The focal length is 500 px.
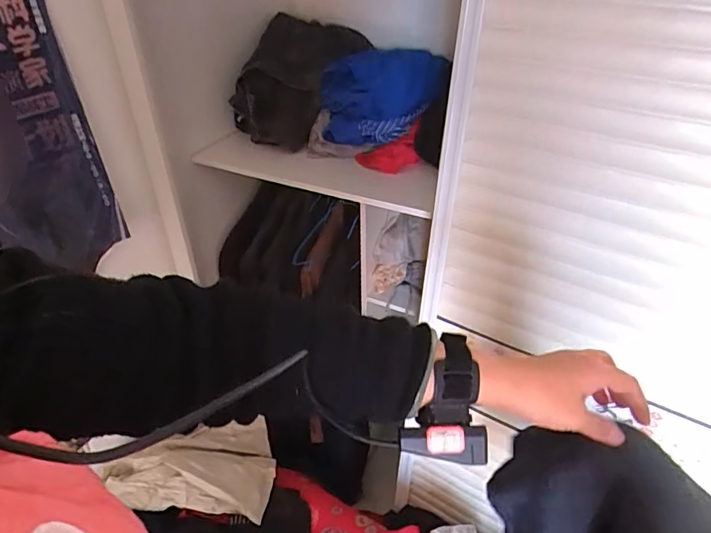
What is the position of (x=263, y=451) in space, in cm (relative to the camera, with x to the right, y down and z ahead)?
(-26.8, 54.3, 147.0)

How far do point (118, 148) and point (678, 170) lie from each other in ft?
3.317

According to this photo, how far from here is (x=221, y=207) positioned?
118.4 centimetres

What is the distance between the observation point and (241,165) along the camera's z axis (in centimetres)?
110.7

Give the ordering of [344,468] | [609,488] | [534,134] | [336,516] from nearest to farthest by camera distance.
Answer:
[609,488], [534,134], [336,516], [344,468]

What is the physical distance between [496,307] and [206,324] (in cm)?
70.6

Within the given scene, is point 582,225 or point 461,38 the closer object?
point 582,225

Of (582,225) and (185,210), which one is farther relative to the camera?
(185,210)

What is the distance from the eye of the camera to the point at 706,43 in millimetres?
571

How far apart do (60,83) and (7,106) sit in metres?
0.093

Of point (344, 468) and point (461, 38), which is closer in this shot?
point (461, 38)

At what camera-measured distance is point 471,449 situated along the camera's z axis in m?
0.395

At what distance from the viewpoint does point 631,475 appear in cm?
42.1

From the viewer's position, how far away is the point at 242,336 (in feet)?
1.103

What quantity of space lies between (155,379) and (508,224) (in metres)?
0.658

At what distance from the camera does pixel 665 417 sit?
851mm

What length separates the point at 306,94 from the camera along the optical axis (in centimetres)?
104.8

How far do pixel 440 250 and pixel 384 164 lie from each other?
0.918 feet

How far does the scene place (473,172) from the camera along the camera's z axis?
0.856 meters

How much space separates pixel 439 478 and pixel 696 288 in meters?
0.784

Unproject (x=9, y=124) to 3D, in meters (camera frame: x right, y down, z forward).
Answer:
(-0.594, -0.243, 0.860)

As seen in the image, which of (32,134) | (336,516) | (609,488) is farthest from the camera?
(336,516)

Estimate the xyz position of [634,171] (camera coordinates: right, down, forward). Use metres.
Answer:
(0.392, -0.134, 0.706)
